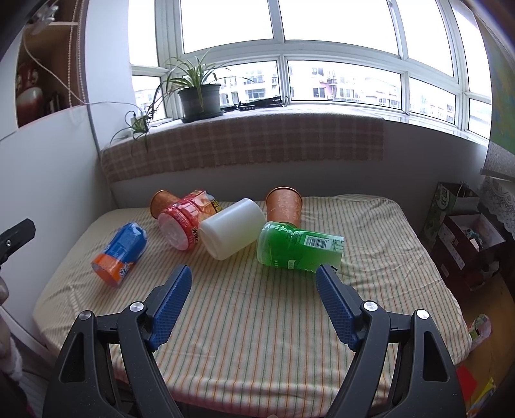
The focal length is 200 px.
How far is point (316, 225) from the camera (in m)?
0.363
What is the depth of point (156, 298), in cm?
7.8
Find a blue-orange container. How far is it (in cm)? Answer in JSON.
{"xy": [115, 261], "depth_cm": 26.4}
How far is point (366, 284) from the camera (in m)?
0.234
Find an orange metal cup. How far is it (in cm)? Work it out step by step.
Position in the image: (283, 201)
Opposite edges: (266, 204), (301, 208)
Apparent span = √((301 − 266)² + (208 − 204)²) = 35 px
Physical span ≈ 6.3 cm
Distance from the camera = focal length × physical span / apparent span = 200 × 6.3 / 35 = 36.0 cm
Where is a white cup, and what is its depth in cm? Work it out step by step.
Position in the image: (233, 228)
Opposite edges: (204, 245), (262, 212)
Apparent span = √((262 − 204)² + (245 − 212)²) = 67 px
Physical span ≈ 10.7 cm
Distance from the camera = focal length × physical span / apparent span = 200 × 10.7 / 67 = 31.9 cm
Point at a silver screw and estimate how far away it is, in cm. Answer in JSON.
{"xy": [369, 305], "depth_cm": 6.9}
